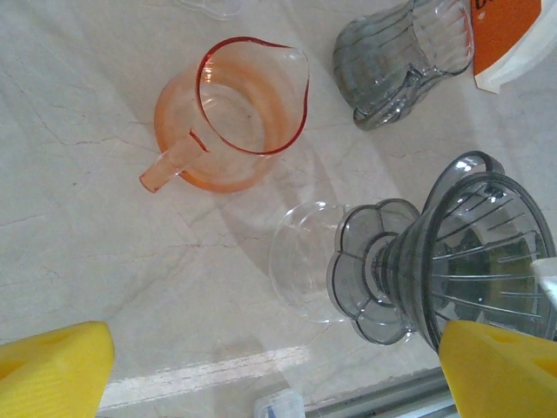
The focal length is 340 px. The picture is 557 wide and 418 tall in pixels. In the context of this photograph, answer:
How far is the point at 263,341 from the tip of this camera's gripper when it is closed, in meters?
0.213

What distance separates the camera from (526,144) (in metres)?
0.485

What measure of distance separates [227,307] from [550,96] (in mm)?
584

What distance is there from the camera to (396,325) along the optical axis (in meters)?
0.223

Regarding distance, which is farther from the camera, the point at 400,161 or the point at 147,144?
the point at 400,161

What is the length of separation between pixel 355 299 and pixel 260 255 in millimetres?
105

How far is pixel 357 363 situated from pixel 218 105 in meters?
0.274

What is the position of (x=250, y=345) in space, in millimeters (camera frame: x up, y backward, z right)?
(-113, -286, -20)

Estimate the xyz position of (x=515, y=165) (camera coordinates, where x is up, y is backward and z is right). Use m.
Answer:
(0.061, -0.470, 0.336)

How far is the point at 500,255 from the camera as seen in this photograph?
0.194 m

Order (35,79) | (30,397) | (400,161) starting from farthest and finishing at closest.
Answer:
(400,161) → (35,79) → (30,397)

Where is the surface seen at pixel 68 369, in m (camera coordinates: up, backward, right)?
(-0.035, -0.074, -0.045)

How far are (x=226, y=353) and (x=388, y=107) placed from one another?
241mm

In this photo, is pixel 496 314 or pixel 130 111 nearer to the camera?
pixel 496 314

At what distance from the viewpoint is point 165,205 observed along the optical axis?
265 millimetres

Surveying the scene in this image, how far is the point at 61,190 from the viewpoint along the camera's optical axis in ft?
0.773

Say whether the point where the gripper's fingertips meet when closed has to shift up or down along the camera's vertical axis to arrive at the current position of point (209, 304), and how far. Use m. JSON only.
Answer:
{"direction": "down", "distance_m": 0.040}

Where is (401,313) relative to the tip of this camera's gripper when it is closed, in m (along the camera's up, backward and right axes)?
(-0.020, -0.089, 0.068)

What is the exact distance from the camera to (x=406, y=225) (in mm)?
236

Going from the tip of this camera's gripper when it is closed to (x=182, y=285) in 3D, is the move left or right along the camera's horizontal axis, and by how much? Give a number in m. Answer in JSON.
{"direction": "left", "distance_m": 0.072}

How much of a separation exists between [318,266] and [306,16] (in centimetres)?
24.5

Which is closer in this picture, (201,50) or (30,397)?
(30,397)

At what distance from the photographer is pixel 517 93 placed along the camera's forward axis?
485 millimetres

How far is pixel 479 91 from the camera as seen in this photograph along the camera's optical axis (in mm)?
448

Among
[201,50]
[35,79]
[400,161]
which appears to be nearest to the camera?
[35,79]

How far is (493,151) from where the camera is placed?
45.0cm

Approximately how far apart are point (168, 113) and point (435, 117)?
311 millimetres
